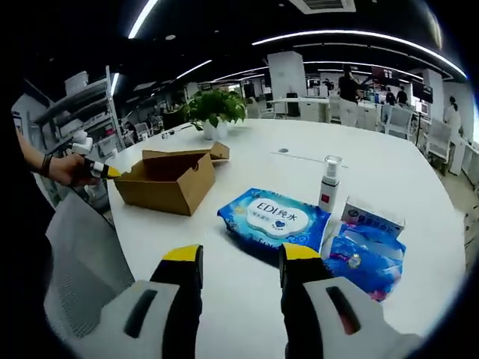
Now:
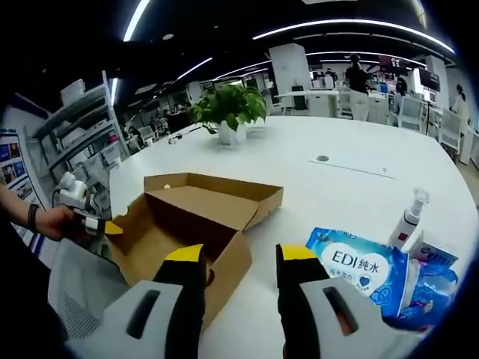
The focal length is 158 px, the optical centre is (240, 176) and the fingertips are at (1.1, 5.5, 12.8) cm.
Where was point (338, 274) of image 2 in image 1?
[259, 216]
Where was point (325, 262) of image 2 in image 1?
[251, 209]
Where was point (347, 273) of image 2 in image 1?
[266, 216]
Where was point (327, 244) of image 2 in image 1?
[257, 199]
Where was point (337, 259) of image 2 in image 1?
[261, 207]
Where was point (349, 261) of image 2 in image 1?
[270, 209]
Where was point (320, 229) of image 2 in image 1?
[255, 189]
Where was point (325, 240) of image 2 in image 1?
[257, 196]
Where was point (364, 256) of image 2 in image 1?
[284, 208]
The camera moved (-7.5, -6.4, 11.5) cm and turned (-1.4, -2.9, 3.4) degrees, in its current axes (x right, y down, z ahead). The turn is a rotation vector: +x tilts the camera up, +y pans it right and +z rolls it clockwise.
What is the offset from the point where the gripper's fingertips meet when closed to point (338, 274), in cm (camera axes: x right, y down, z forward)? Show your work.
Same point in image 1: (259, 216)
Lens distortion: too large to triangulate
Depth ≈ 14.0 cm
Right of the camera ≈ 12.2 cm
Down from the camera ≈ 12.1 cm
Offset = (right, down, depth) - fingertips = (12.2, 12.1, 14.0) - (1.1, 5.5, 12.8) = (11.1, 6.6, 1.2) cm
Between the fingers? no
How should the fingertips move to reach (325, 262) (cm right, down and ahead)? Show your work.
Same point in image 1: (251, 209)
Lens distortion: too large to triangulate
Depth ≈ 16.2 cm
Right of the camera ≈ 11.2 cm
Down from the camera ≈ 11.3 cm
Offset = (right, down, depth) - fingertips = (11.2, 11.3, 16.2) - (1.1, 5.5, 12.8) = (10.1, 5.8, 3.4) cm
Between the fingers? no
